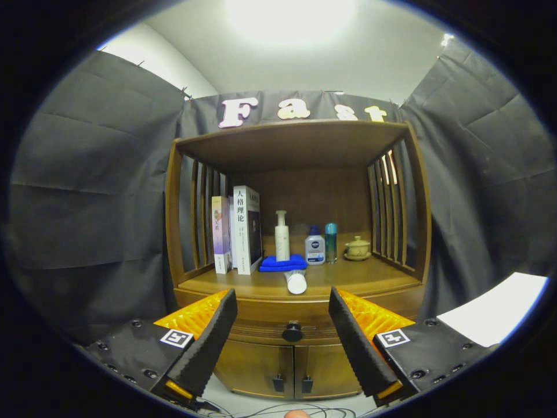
- What's nearer the camera in this picture, the white tube at (295, 282) or the round dark knob at (292, 332)?
- In the depth comparison of the white tube at (295, 282) and the round dark knob at (292, 332), the closer one is the round dark knob.
- Say which is more distant from the camera: the lidded cup at (357, 248) or the drawer at (259, 332).
- From the camera's viewpoint, the farther of the lidded cup at (357, 248) and the drawer at (259, 332) is the lidded cup.
- I'd like to know which is nearer the camera: the small blue-capped bottle at (314, 247) or the spot at (399, 299).
- In the comparison between the small blue-capped bottle at (314, 247) and the spot at (399, 299), the closer to the camera is the spot at (399, 299).
- Of the spot at (303, 158) and the spot at (246, 222), which has the smaller depth?
- For the spot at (303, 158) versus the spot at (246, 222), closer to the camera is the spot at (246, 222).
- Work out how far the white pump bottle at (282, 237) is from the camera's viewpoint. (Unit: m)
- Looking through the camera, the white pump bottle at (282, 237) is about 0.563m away.
- What's the range from the camera to the spot at (260, 211)? (Unit: m)
- From the viewpoint of this photo, the spot at (260, 211) is 0.691m away.
- If you stretched a string from the drawer at (259, 332) straight to the spot at (438, 271), how long would it be? (Unit: m)
- The distance of the drawer at (259, 332) from the spot at (438, 271) is about 1.149m.
